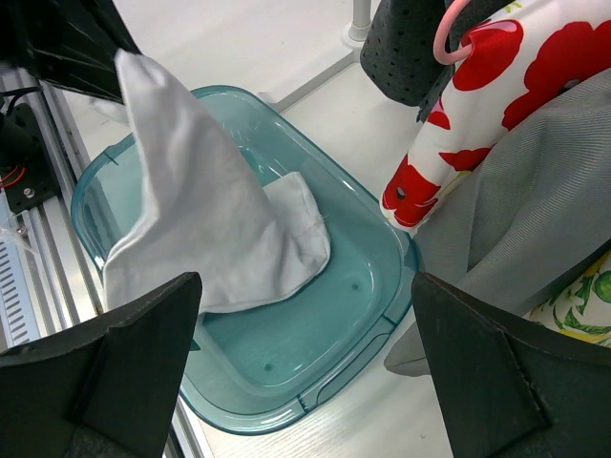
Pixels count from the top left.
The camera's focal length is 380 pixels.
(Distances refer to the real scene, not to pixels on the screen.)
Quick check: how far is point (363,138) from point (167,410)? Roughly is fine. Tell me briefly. The distance from point (363,138) to point (167,410) is 44 cm.
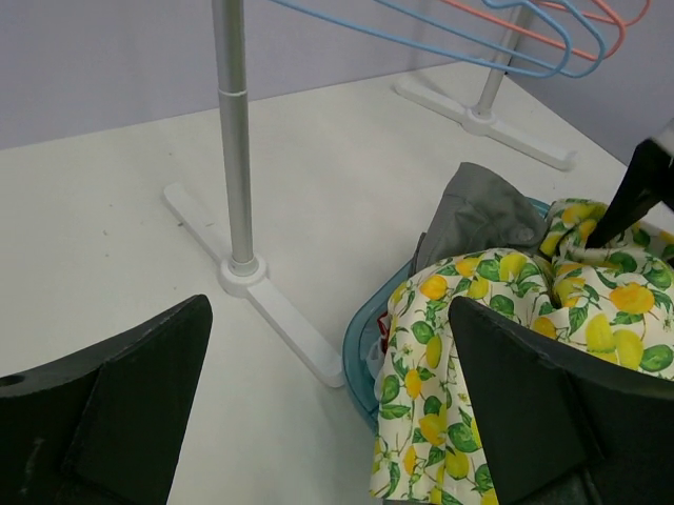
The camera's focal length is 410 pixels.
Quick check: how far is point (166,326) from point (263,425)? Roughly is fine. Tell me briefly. The distance from point (166,326) to point (263,425) is 33 cm.
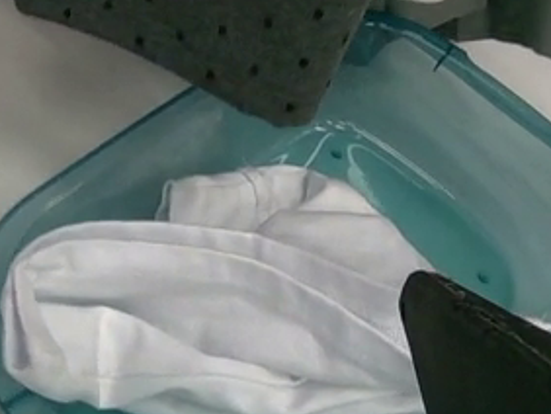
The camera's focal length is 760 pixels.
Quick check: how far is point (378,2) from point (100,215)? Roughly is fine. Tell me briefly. The distance from point (378,2) to point (100,215) is 24 cm.
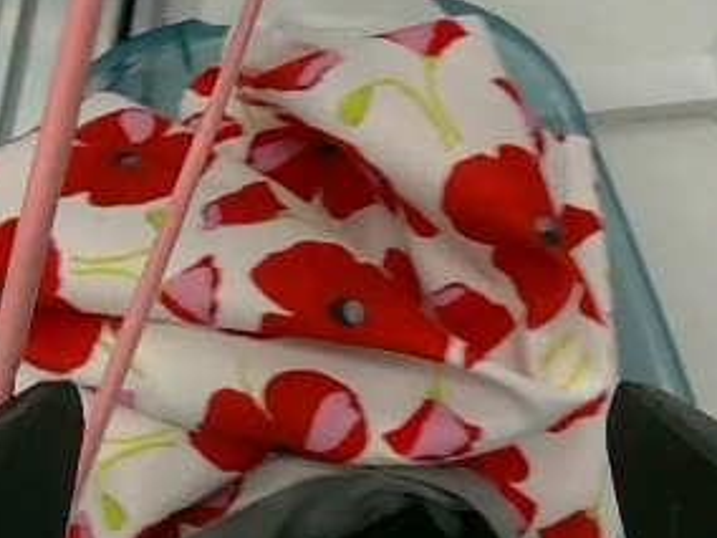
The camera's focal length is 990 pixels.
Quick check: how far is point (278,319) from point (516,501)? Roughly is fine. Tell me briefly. The distance from point (278,319) to point (516,501) is 13 cm.
